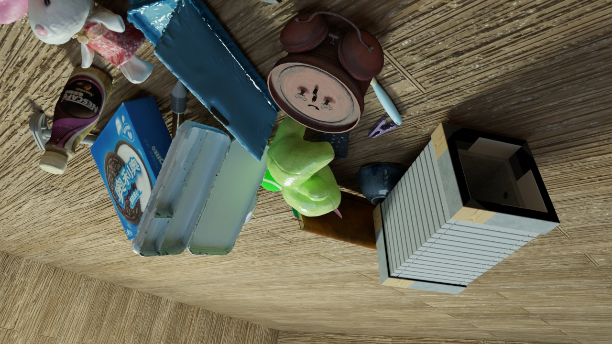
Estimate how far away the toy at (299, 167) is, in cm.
71.0
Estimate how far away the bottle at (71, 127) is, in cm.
63.9
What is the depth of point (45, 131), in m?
0.818
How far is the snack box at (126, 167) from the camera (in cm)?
76.5
